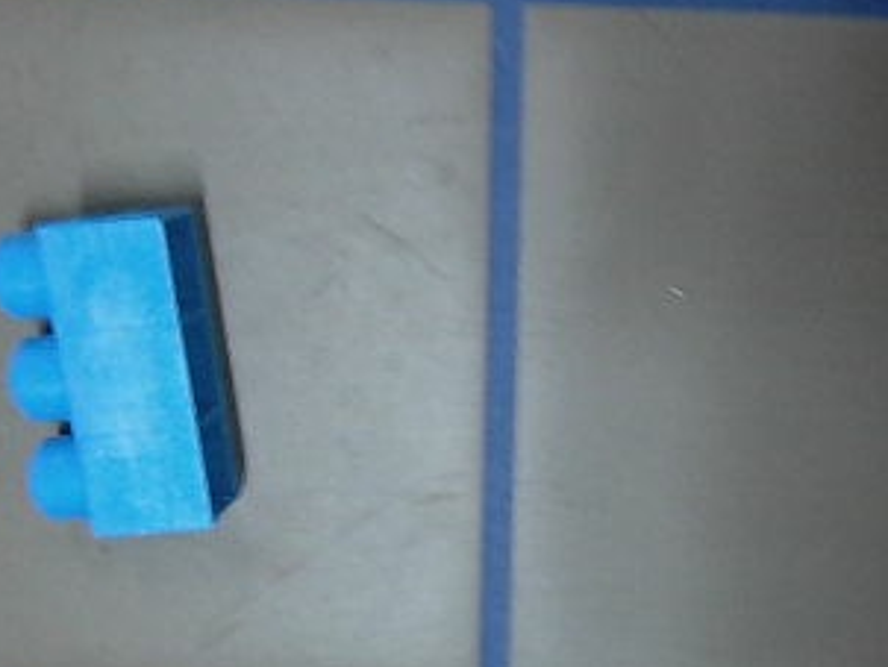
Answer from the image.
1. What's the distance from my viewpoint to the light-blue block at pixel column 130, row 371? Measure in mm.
approx. 406 mm
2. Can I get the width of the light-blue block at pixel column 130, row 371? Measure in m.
approx. 0.064 m
